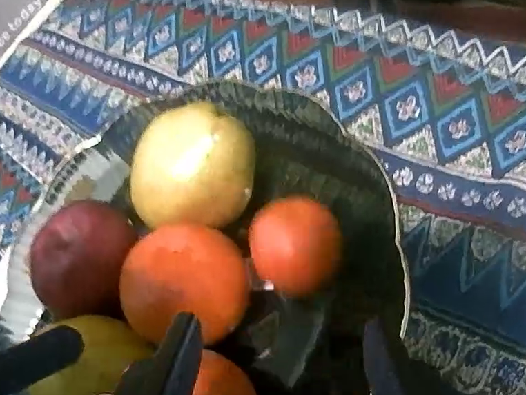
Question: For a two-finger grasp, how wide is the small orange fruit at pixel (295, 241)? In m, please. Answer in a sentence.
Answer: The small orange fruit at pixel (295, 241) has a width of 0.043 meters.

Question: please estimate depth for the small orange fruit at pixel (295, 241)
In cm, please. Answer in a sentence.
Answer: The small orange fruit at pixel (295, 241) lies at roughly 18.8 centimeters from the camera.

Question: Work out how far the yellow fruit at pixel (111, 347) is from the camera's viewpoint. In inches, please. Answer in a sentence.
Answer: The yellow fruit at pixel (111, 347) appears at a camera distance of 7.6 inches.

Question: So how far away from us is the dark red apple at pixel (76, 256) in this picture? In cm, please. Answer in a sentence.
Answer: Measured from the camera, the dark red apple at pixel (76, 256) is 21.2 centimeters away.

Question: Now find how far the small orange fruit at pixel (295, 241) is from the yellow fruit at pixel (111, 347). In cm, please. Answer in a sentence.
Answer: Going straight from the yellow fruit at pixel (111, 347) to the small orange fruit at pixel (295, 241) covers 10.5 centimeters.

